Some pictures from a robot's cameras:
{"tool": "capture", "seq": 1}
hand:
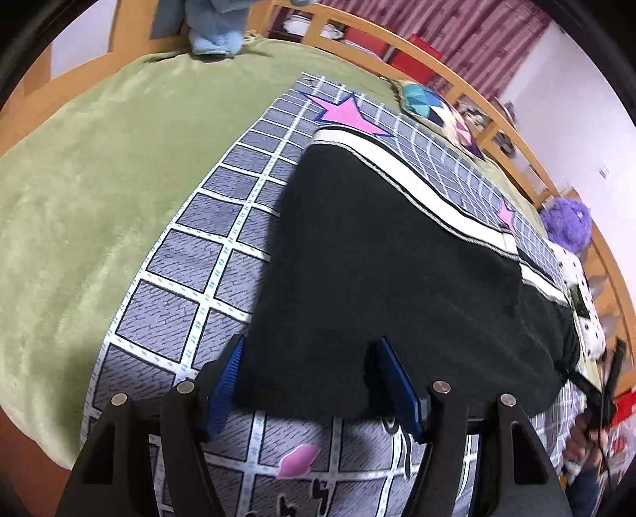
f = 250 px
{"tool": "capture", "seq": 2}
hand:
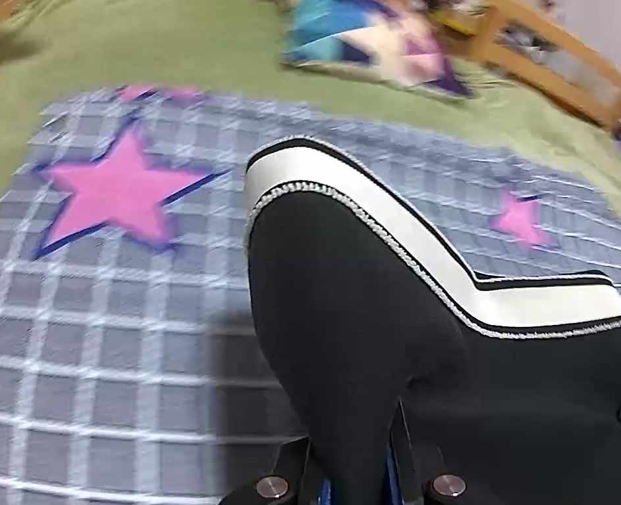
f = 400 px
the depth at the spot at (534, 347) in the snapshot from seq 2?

19cm

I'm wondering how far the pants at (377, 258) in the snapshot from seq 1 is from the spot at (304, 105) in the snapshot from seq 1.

29cm

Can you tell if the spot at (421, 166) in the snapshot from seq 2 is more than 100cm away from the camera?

Nope

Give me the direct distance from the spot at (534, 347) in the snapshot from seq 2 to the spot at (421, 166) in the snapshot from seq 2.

31cm

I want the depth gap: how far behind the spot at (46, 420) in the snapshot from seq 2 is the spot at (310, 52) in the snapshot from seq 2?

41cm

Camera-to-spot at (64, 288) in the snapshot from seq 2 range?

25cm

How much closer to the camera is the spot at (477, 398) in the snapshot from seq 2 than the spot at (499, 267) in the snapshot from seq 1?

4cm

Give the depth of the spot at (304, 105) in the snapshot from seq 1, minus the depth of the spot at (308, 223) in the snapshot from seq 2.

16cm

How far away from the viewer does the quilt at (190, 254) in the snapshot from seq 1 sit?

13cm

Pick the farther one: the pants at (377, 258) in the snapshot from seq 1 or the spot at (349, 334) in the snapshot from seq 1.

The pants at (377, 258) in the snapshot from seq 1

